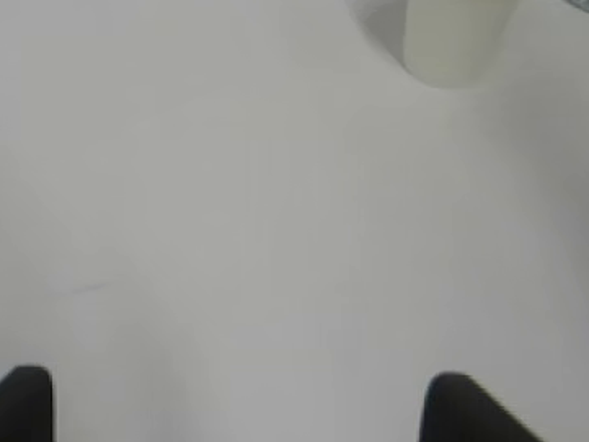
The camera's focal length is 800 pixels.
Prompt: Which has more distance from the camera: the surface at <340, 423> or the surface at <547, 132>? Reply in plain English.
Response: Of the surface at <547, 132> and the surface at <340, 423>, the camera is farther from the surface at <547, 132>.

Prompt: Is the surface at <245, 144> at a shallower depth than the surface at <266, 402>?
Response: No.

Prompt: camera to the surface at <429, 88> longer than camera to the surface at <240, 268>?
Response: Yes.

